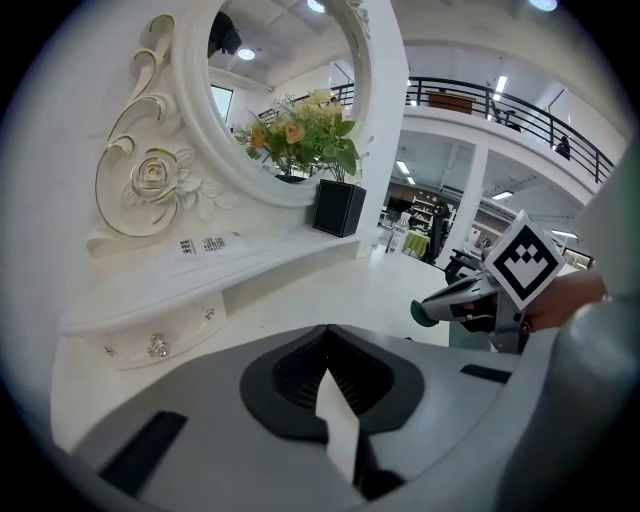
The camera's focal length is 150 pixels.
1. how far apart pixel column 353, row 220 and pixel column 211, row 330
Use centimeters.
34.2cm
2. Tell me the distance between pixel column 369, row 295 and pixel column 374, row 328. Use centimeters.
9.2cm
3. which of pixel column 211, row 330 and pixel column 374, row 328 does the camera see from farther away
pixel column 374, row 328
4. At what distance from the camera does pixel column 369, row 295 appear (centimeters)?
31.4cm
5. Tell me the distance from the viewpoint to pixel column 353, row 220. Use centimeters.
35.3cm
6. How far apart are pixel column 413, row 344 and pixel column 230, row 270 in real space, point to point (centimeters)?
17.6cm
